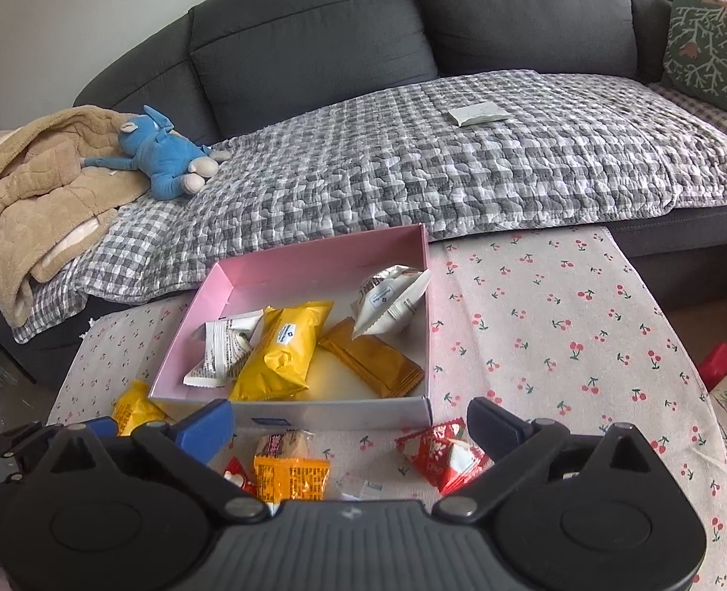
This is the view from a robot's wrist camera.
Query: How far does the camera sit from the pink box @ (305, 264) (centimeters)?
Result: Roughly 41.1 centimeters from the viewpoint.
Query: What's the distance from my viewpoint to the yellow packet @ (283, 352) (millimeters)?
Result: Maybe 288 millimeters.
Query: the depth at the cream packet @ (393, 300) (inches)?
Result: Roughly 11.4 inches.
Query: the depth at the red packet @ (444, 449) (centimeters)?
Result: 20.4 centimeters, roughly.
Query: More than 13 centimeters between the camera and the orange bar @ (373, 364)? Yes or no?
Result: Yes.
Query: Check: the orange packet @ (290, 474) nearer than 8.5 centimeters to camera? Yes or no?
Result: No.
